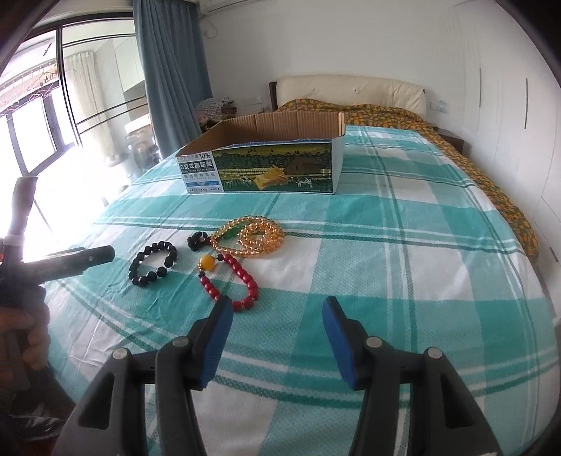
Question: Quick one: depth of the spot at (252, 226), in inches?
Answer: 10.1 in

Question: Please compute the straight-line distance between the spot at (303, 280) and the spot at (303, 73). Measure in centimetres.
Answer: 249.6 cm

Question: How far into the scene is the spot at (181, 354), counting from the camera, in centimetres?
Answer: 6.8 cm

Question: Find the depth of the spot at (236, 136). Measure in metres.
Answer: 0.471 m

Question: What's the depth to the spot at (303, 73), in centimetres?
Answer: 180.9 cm

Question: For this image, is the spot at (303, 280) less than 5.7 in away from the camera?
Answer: no

